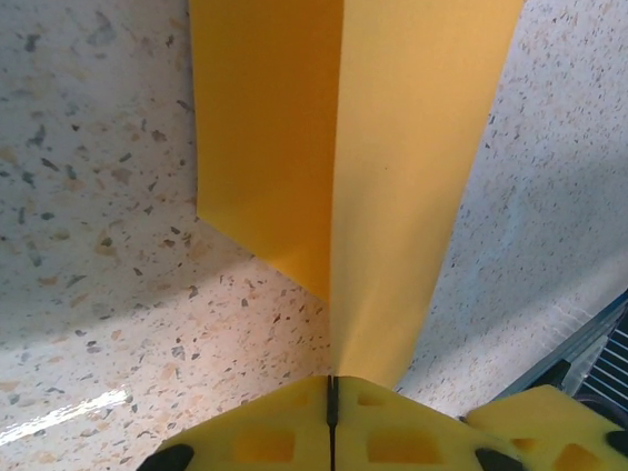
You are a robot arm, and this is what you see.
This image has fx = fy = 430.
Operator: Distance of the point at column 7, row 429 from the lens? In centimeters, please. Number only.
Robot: 9.1
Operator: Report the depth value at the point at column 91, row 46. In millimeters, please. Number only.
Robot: 70
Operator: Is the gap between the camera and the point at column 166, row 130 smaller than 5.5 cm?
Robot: no
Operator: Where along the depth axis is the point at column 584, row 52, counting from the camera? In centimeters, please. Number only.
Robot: 17.6
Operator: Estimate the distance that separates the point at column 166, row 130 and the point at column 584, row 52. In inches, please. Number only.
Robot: 7.0
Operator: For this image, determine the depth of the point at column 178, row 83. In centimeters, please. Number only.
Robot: 8.1
